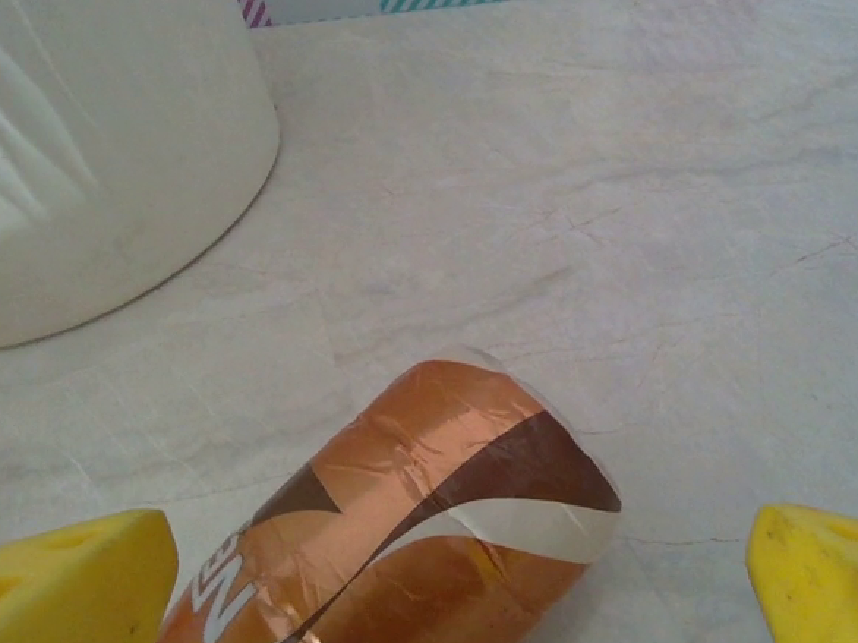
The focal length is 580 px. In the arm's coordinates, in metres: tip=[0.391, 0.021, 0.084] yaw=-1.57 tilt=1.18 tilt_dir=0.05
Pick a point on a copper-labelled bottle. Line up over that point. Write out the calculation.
Copper-labelled bottle: pixel (429, 539)
Spot straight below the gripper: (470, 566)
Error right in the image ~ -0.007 m
Error up in the image ~ 0.004 m
Image right, in the arm's axes = (cos(yaw), sin(yaw)) = (cos(-1.57), sin(-1.57)) = (0.001, -1.000)
Image up, in the arm's axes = (-sin(yaw), cos(yaw)) = (1.000, 0.001)
Move = error right * image right + error up * image up = -0.007 * (0.001, -1.000) + 0.004 * (1.000, 0.001) = (0.004, 0.007) m
Target = tip + move = (0.391, 0.021) + (0.004, 0.007) = (0.395, 0.028) m
Distance to move = sqrt(0.004**2 + 0.007**2) = 0.008 m
Lined up before the move (within 0.02 m)? 0.008 < 0.02, so yes
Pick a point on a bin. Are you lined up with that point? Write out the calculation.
Bin: pixel (106, 144)
Spot straight below the gripper: (470, 566)
Error right in the image ~ -0.124 m
Error up in the image ~ 0.144 m
Image right, in the arm's axes = (cos(yaw), sin(yaw)) = (cos(-1.57), sin(-1.57)) = (0.001, -1.000)
Image up, in the arm's axes = (-sin(yaw), cos(yaw)) = (1.000, 0.001)
Move = error right * image right + error up * image up = -0.124 * (0.001, -1.000) + 0.144 * (1.000, 0.001) = (0.144, 0.124) m
Target = tip + move = (0.391, 0.021) + (0.144, 0.124) = (0.535, 0.145) m
Distance to move = sqrt(0.144**2 + 0.124**2) = 0.190 m
Lined up (within 0.02 m)? 0.190 >= 0.02, so no
